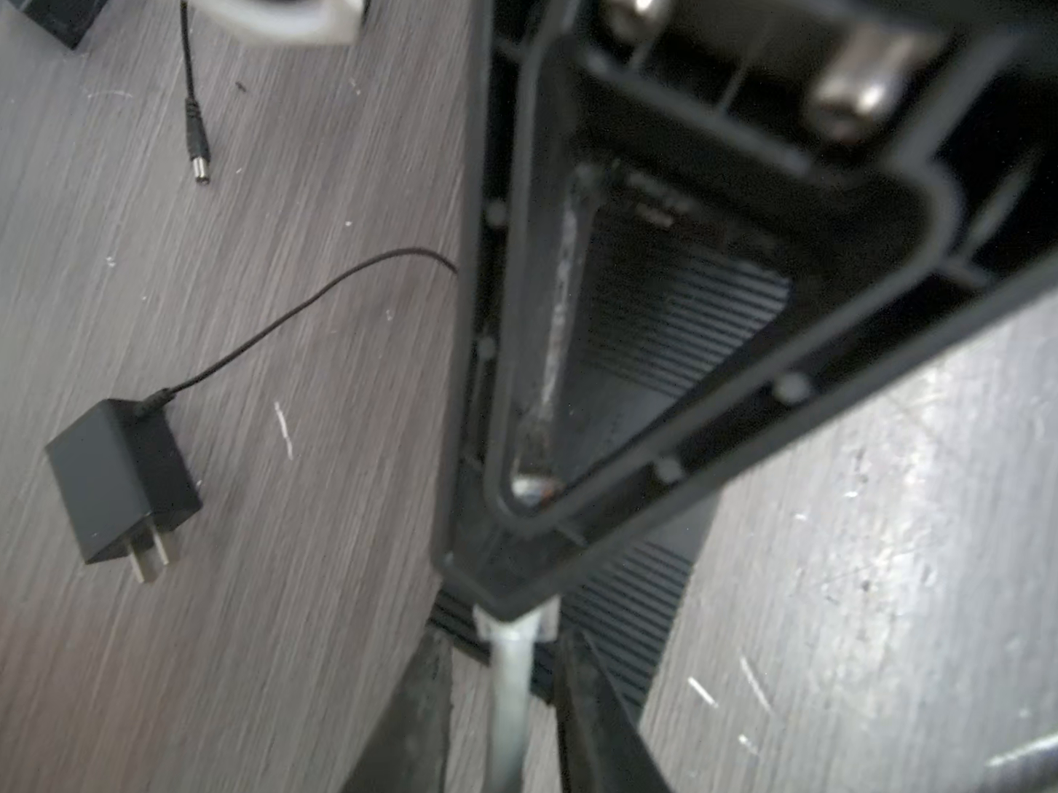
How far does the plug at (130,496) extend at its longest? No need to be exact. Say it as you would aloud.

Fifty-eight millimetres.

